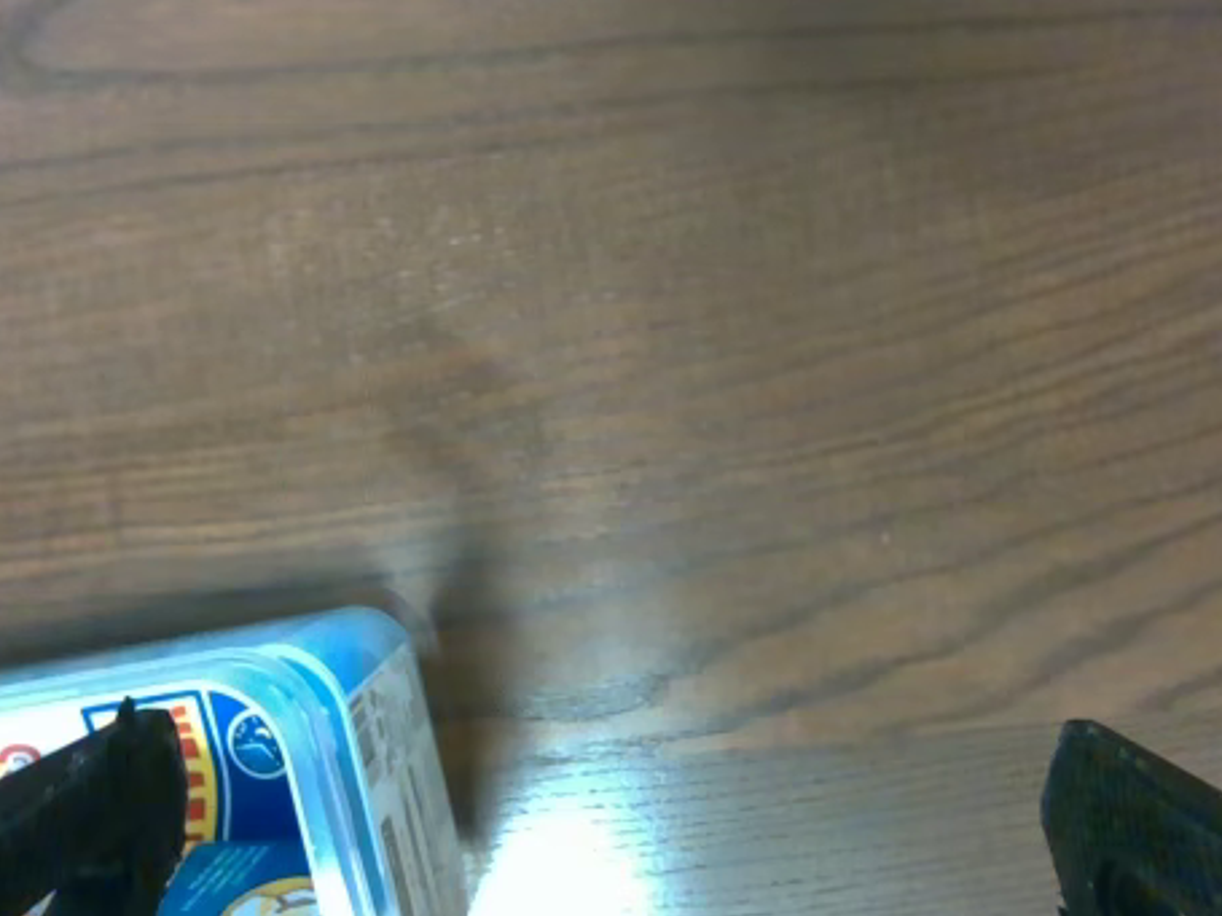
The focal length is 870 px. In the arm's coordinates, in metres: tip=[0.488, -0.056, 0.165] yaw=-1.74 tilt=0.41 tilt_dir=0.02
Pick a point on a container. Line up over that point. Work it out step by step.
Container: pixel (288, 697)
Going straight down, the gripper lands at: (662, 568)
Offset right in the image: about -0.077 m
Offset up in the image: about -0.016 m
Image right, in the arm's axes = (cos(yaw), sin(yaw)) = (cos(-1.74), sin(-1.74)) = (-0.168, -0.986)
Image up, in the arm's axes = (-sin(yaw), cos(yaw)) = (0.986, -0.168)
Move = offset right * image right + offset up * image up = -0.077 * (-0.168, -0.986) + (-0.016) * (0.986, -0.168) = (-0.003, 0.079) m
New position = tip + move = (0.488, -0.056) + (-0.003, 0.079) = (0.485, 0.023) m
Length of the move = sqrt((-0.003)^2 + 0.079^2) = 0.079 m
Lined up before moving (within 0.02 m)? 0.079 >= 0.02, so no
